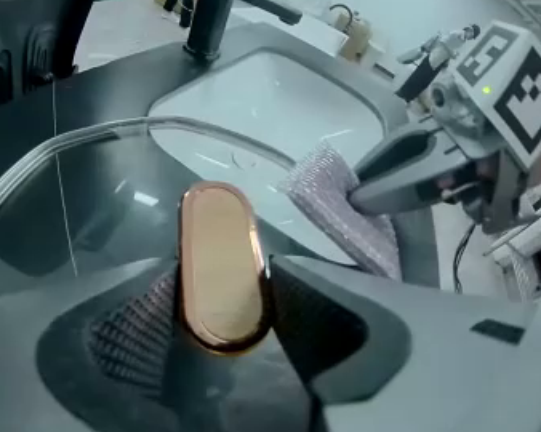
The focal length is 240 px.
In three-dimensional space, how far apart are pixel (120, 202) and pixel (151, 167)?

About 1.6in

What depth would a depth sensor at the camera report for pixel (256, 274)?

About 4.6in

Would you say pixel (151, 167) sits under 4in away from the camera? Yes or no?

No

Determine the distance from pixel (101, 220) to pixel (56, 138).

About 3.3in

